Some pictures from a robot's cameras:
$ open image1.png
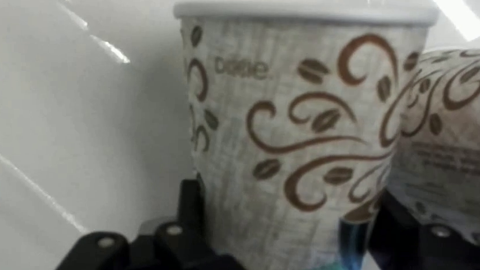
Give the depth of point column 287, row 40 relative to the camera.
11 cm

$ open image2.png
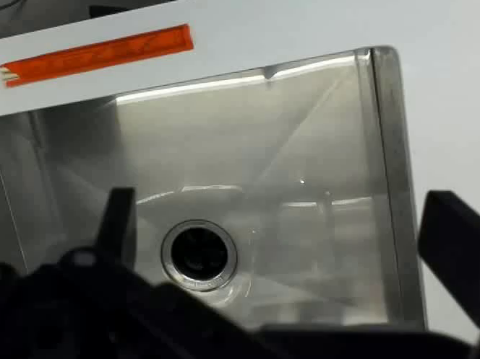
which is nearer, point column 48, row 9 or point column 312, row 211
Point column 312, row 211

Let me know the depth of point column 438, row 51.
55 cm

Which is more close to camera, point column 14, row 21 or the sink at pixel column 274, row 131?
The sink at pixel column 274, row 131

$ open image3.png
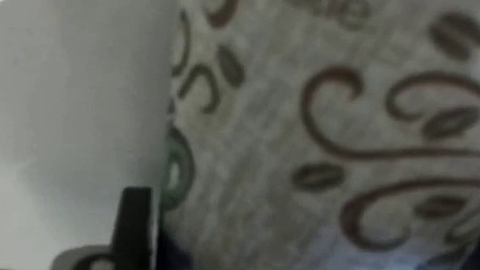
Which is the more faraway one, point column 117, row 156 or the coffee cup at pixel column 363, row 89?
Point column 117, row 156

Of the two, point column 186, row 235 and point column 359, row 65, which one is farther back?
Point column 186, row 235

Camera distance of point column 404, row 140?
10 cm

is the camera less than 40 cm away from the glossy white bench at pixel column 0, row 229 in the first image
Yes

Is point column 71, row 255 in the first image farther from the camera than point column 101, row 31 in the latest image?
No

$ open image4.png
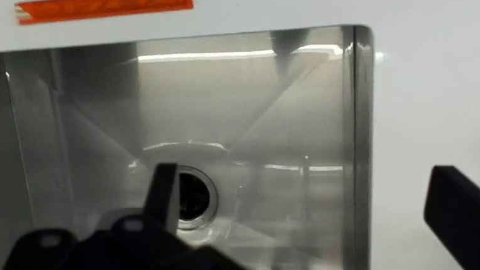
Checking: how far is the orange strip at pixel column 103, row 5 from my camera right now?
56 cm

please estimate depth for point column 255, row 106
74 cm

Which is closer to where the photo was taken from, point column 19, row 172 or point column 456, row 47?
Point column 456, row 47

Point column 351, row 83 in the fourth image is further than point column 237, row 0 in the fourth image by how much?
16 cm

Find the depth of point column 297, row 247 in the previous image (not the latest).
12 cm

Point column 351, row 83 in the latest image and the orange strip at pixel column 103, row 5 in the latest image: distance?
37 cm

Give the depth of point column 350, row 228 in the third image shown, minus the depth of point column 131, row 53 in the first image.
-7 cm

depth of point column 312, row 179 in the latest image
76 cm

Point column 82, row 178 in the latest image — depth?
80 cm

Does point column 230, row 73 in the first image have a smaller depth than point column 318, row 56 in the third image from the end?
Yes

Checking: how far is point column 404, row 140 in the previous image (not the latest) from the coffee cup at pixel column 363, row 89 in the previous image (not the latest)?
1 cm

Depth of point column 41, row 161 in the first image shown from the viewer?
18 cm

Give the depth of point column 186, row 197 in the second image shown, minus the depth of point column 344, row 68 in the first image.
68 cm

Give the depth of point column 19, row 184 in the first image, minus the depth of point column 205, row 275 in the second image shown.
-65 cm

